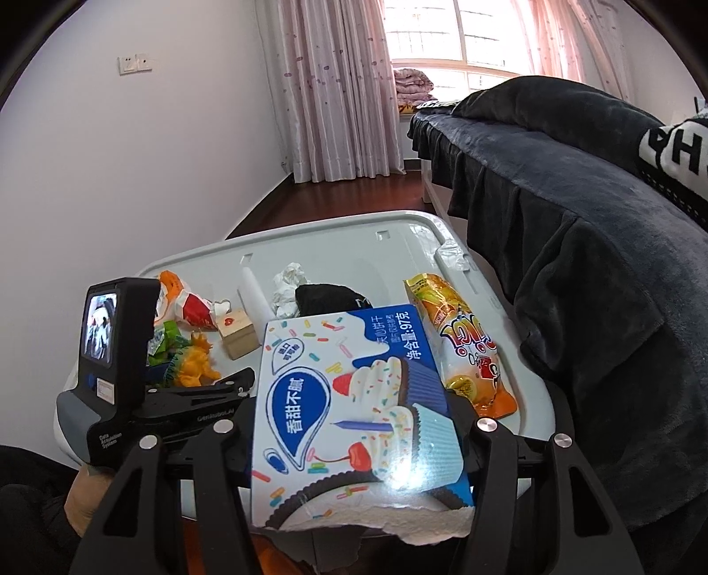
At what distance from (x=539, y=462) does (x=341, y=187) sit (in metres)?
1.925

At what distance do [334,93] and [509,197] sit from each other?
1749mm

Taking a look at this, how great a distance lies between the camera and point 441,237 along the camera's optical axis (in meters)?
0.378

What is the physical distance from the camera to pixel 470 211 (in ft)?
1.333

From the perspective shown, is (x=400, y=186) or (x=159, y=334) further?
(x=400, y=186)

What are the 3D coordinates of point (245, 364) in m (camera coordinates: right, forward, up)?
(-0.115, 0.262, -0.060)

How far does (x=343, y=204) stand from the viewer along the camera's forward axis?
1.508 meters

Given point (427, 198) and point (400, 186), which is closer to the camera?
point (427, 198)

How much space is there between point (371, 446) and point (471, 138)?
539mm

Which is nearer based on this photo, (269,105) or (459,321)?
(459,321)

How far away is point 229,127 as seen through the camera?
106.0cm

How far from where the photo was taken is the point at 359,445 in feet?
0.210

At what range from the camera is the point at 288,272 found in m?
0.304

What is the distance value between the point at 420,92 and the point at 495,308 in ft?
6.701

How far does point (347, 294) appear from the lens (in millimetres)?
252

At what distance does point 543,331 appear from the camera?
7.59 inches

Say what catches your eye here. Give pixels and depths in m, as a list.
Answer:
- yellow snack bag (465,341): 0.191 m
- dark-covered bed (575,221): 0.156 m

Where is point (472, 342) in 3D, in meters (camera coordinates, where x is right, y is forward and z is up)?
(0.089, 0.194, -0.027)
